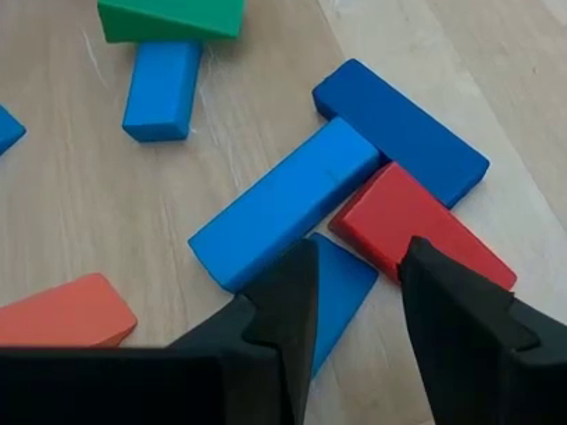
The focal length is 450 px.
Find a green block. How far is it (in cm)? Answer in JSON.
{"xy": [163, 3], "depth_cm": 19.5}
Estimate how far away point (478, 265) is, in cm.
15.2
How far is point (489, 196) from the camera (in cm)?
17.0
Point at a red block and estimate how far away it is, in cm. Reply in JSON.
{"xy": [392, 211], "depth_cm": 15.1}
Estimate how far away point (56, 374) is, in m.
0.035
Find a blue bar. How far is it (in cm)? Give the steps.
Location: (281, 209)
Endpoints: (208, 269), (363, 138)
Apparent span = √((363 - 208)² + (269 - 138)²) = 203 px
Actual span ≈ 7.4 cm
Depth = focal length × actual span / apparent span = 450 × 7.4 / 203 = 16.4 cm
